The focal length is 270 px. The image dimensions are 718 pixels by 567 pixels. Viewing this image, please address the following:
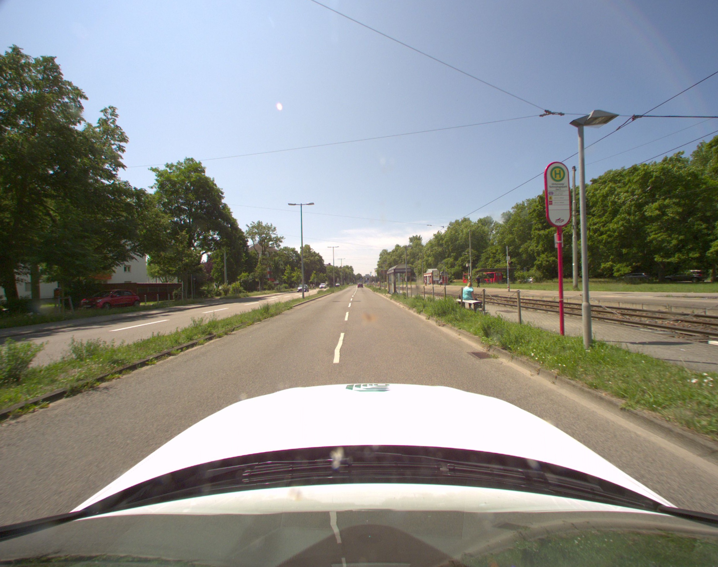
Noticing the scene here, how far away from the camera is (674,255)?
1071 inches

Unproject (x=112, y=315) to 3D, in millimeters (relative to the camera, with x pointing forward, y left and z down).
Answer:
(15634, 14647, 1947)

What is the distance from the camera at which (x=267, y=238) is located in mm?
60737

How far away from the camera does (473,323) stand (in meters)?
7.89

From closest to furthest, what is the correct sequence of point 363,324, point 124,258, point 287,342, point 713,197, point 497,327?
point 497,327
point 287,342
point 363,324
point 124,258
point 713,197

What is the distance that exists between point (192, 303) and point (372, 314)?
2010cm

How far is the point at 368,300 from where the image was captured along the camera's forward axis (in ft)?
71.7

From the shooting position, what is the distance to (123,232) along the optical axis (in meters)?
20.6

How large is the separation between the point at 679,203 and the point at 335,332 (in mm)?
42325

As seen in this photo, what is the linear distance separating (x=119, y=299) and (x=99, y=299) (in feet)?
4.16

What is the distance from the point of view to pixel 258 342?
6.85 m

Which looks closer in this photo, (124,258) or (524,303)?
(524,303)

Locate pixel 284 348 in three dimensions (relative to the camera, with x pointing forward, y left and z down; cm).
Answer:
(628, 186, 155)

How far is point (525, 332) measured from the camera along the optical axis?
20.1 ft

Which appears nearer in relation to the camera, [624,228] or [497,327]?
[497,327]

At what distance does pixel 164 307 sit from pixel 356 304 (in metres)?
15.0

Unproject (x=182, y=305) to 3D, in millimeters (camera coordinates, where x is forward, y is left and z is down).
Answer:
(23263, 15762, 1988)

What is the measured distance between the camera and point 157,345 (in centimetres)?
604

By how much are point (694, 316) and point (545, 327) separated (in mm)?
7032

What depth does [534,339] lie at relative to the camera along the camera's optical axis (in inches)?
212

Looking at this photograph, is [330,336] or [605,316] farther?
[605,316]

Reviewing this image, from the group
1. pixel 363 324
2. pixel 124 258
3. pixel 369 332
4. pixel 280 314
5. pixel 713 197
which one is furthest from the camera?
pixel 713 197

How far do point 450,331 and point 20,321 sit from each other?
1876 centimetres
